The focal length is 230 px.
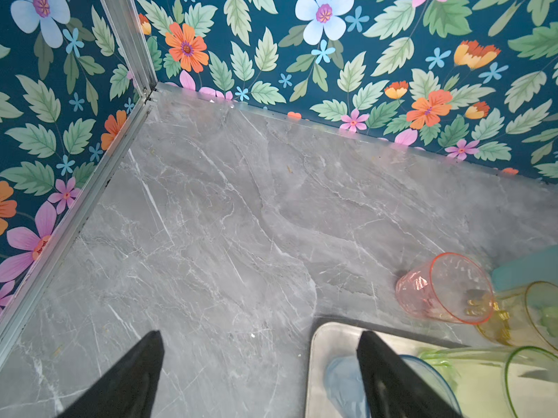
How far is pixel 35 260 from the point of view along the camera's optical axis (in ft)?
1.194

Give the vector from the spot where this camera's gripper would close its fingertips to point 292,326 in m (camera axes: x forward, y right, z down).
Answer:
(0.252, 0.026, 0.111)

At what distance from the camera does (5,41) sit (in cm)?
26.9

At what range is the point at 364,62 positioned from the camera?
0.439 meters

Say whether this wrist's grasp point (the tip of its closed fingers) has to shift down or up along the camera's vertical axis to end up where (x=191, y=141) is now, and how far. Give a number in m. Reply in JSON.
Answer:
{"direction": "up", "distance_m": 0.177}

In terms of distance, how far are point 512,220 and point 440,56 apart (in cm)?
33.1

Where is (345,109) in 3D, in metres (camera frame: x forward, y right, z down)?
(0.518, 0.140, -0.201)

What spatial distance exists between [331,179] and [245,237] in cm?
20.5

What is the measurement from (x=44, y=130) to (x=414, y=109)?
0.658 m

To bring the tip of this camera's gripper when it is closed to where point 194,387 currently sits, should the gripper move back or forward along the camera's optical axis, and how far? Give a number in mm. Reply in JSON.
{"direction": "forward", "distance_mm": 201}

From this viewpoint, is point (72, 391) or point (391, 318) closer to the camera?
point (72, 391)

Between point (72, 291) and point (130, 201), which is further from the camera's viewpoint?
point (130, 201)

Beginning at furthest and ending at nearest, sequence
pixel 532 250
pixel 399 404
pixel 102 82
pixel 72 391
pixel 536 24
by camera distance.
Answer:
1. pixel 532 250
2. pixel 102 82
3. pixel 536 24
4. pixel 72 391
5. pixel 399 404

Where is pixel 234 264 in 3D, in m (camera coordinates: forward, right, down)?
(0.370, -0.072, 0.083)

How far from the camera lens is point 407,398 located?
0.216ft

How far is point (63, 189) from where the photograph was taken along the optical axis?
39.2 centimetres

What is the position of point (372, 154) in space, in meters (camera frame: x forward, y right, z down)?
(0.515, 0.197, -0.107)

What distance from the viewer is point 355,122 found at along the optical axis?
540 mm

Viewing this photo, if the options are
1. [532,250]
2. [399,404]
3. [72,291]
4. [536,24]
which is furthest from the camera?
[532,250]

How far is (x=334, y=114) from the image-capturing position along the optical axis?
53.3 cm

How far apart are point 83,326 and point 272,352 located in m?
0.260

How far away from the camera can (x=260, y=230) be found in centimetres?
40.1

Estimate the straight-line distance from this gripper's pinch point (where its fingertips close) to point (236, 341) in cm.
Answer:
26.8

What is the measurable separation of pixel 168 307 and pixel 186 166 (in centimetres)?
23.2

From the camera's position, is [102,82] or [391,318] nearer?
[391,318]

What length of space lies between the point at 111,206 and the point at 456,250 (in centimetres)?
61.2

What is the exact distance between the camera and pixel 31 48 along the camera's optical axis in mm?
299
